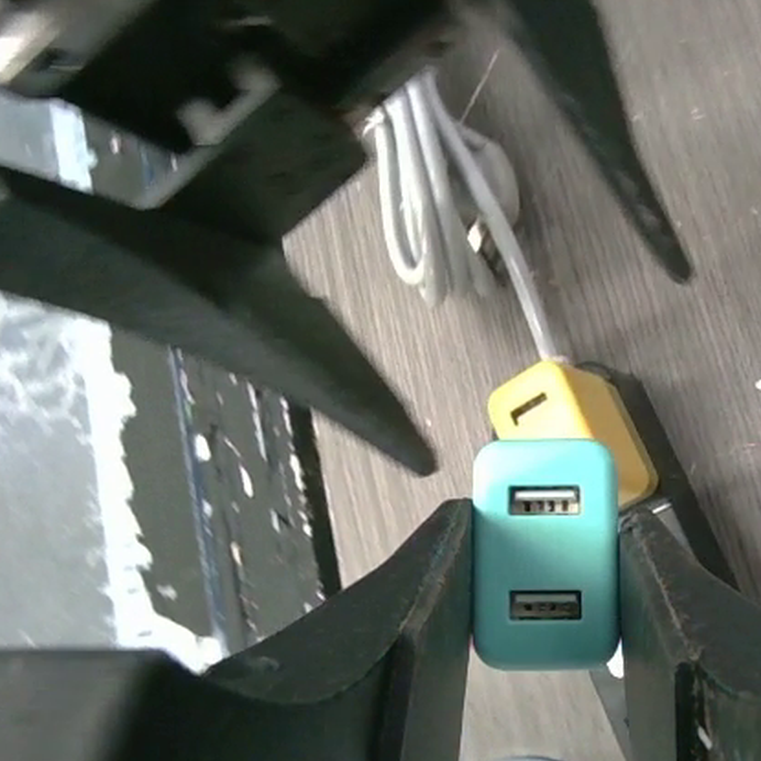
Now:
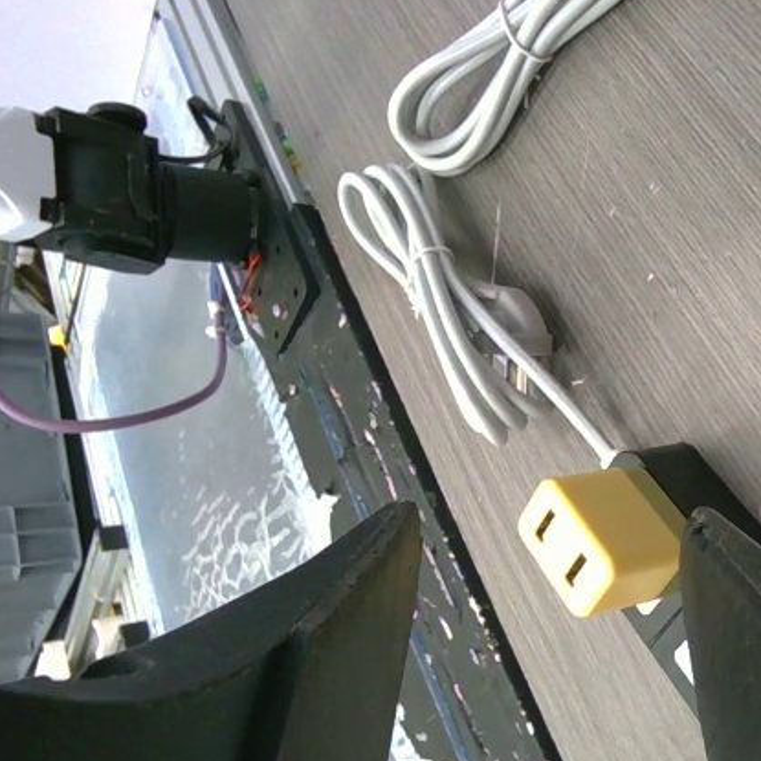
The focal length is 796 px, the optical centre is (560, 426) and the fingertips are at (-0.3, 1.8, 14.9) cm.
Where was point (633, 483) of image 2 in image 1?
[612, 397]
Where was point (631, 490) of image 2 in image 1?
[610, 404]
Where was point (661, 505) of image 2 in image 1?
[632, 432]
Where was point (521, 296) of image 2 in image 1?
[505, 159]
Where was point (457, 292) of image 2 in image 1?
[443, 125]
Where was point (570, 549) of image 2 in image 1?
[546, 441]
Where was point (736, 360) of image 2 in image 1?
[722, 315]
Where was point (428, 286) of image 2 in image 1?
[415, 107]
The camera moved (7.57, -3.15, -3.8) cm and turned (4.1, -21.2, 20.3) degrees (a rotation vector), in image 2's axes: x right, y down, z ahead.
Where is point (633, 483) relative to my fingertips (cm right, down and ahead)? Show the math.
Same point in image 1: (612, 397)
Lens distortion: small
Without the rotation = (612, 397) rotated by (-4.1, 21.2, -20.3) degrees = (918, 380)
Disparity in x = 918 − 633 = 285 px
Pixels from centre = 918 − 560 = 358 px
Depth = (focal length × move right − pixels from centre × move ahead) ÷ disparity = (796 × 7.57 − 358 × (-3.8)) ÷ 285 = (6025.72 − (-1360.4)) ÷ 285 = 7386.12 ÷ 285 = 25.9 cm
Right of the camera = (x − centre x) × depth ÷ focal length = (633 − 560) × 25.9 ÷ 796 = 2.4 cm
Down from the camera = (y − centre y) × depth ÷ focal length = (483 − 426) × 25.9 ÷ 796 = 1.9 cm
From the fingertips = (right, down, depth) − fingertips = (2.4, 1.9, 25.9) − (-0.3, 1.8, 14.9) = (2.7, 0.1, 11.0) cm
Would closing now pinch that exact spot? no
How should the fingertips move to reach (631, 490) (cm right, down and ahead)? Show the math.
Same point in image 1: (610, 404)
Lens distortion: small
Without the rotation = (610, 404) rotated by (-4.1, 21.2, -20.3) degrees = (919, 388)
Disparity in x = 919 − 631 = 288 px
Pixels from centre = 919 − 560 = 359 px
Depth = (focal length × move right − pixels from centre × move ahead) ÷ disparity = (796 × 7.57 − 359 × (-3.8)) ÷ 288 = (6025.72 − (-1364.2)) ÷ 288 = 7389.92 ÷ 288 = 25.7 cm
Right of the camera = (x − centre x) × depth ÷ focal length = (631 − 560) × 25.7 ÷ 796 = 2.3 cm
Down from the camera = (y − centre y) × depth ÷ focal length = (490 − 426) × 25.7 ÷ 796 = 2.1 cm
From the fingertips = (right, down, depth) − fingertips = (2.3, 2.1, 25.7) − (-0.3, 1.8, 14.9) = (2.6, 0.3, 10.8) cm
Would closing now pinch that exact spot? no
